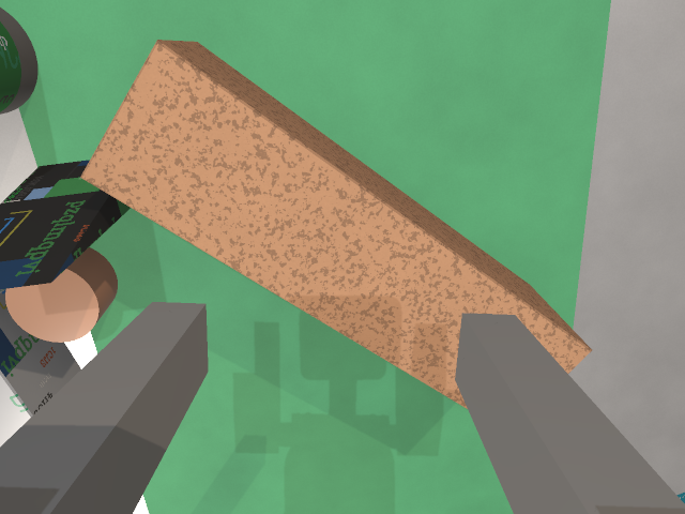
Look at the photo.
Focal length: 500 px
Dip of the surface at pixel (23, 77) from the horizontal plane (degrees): 89 degrees
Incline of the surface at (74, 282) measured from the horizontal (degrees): 0 degrees
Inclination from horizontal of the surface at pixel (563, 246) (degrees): 0 degrees
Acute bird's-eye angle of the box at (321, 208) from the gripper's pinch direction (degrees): 34 degrees
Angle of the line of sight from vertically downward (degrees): 23 degrees
